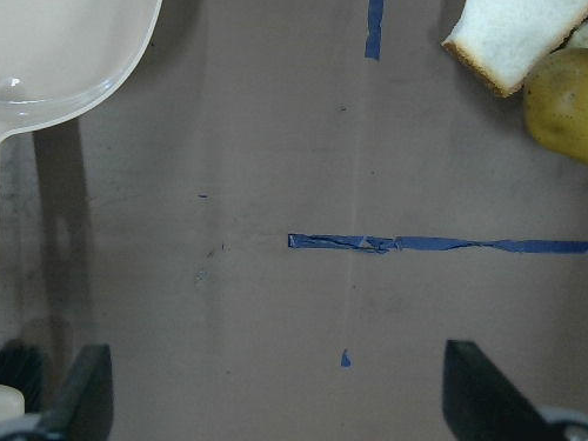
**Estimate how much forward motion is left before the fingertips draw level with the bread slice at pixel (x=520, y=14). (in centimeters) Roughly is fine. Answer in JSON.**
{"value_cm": 22}

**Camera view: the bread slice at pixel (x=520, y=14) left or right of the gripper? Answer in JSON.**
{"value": "right"}

